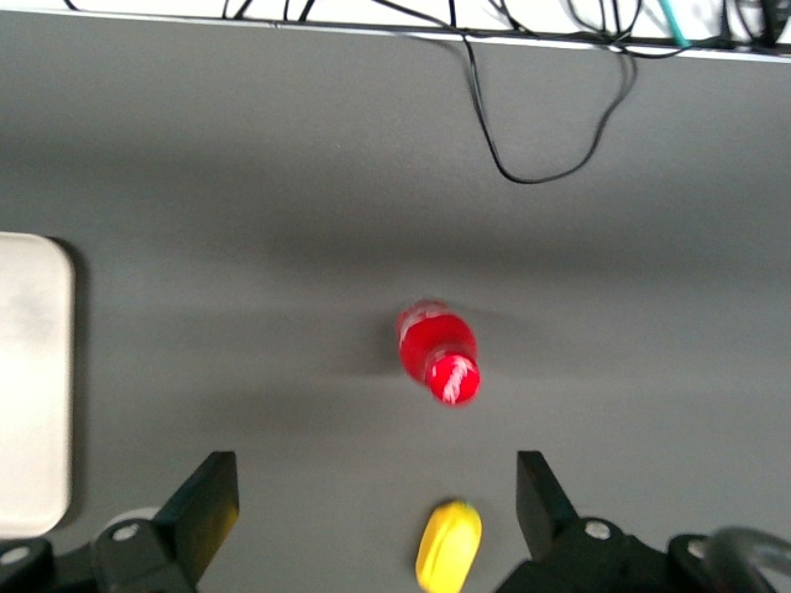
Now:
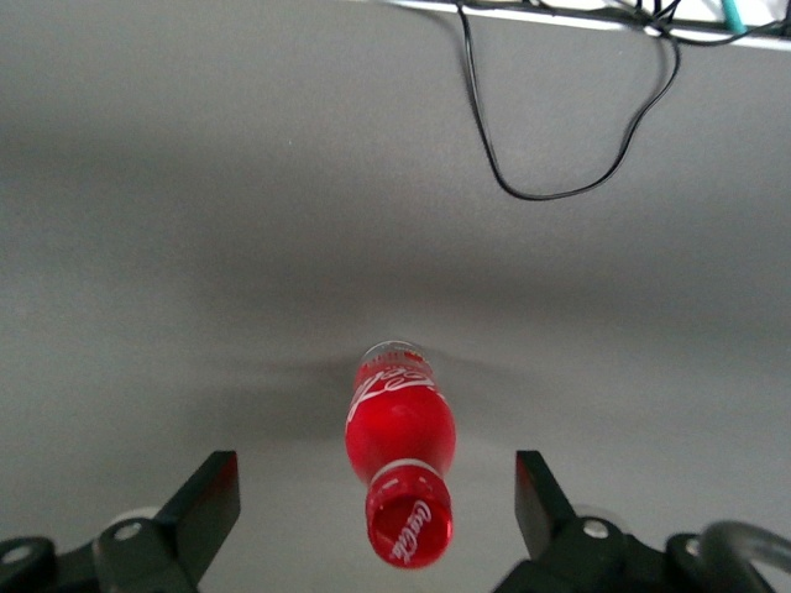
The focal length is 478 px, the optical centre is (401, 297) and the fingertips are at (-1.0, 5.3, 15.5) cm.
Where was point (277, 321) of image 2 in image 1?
[332, 284]
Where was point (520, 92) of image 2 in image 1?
[514, 100]
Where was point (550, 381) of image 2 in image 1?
[557, 328]
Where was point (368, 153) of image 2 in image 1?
[399, 152]
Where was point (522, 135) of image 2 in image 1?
[517, 133]
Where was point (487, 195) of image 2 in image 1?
[491, 181]
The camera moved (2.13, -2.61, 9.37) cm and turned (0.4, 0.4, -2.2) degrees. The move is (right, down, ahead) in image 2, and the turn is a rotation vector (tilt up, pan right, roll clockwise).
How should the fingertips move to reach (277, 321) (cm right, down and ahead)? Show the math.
In image 1: (332, 284)
Lens distortion: small
Corrected for the turn = (332, 284) rotated by (-0.4, -0.4, 2.2) degrees = (329, 285)
Shift in x = 329 - 277 = 52 px
Pixels from centre = 329 - 401 = -72 px
Depth = (focal length · move right - pixels from centre · move ahead) / shift = (478 · 2.13 - (-72) · 9.37) / 52 = (1018.14 - (-674.64)) / 52 = 1692.78 / 52 = 32.6 cm
Right of the camera = (x - centre x) · depth / focal length = (277 - 401) · 32.6 / 478 = -8.5 cm
Down from the camera = (y - centre y) · depth / focal length = (321 - 297) · 32.6 / 478 = 1.6 cm
From the fingertips = (right, down, depth) - fingertips = (-8.5, 1.6, 32.6) - (-1.0, 5.3, 15.5) = (-7.5, -3.7, 17.1) cm
Between the fingers? no
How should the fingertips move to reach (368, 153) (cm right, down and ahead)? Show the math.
In image 1: (399, 152)
Lens distortion: small
Corrected for the turn = (399, 152) rotated by (-0.4, -0.4, 2.2) degrees = (401, 156)
Shift in x = 401 - 368 = 33 px
Pixels from centre = 401 - 401 = 0 px
Depth = (focal length · move right - pixels from centre · move ahead) / shift = (478 · 2.13 - 0 · 9.37) / 33 = (1018.14 - 0) / 33 = 1018.14 / 33 = 30.9 cm
Right of the camera = (x - centre x) · depth / focal length = (368 - 401) · 30.9 / 478 = -2.1 cm
Down from the camera = (y - centre y) · depth / focal length = (153 - 297) · 30.9 / 478 = -9.3 cm
From the fingertips = (right, down, depth) - fingertips = (-2.1, -9.3, 30.9) - (-1.0, 5.3, 15.5) = (-1.1, -14.6, 15.4) cm
Between the fingers? no
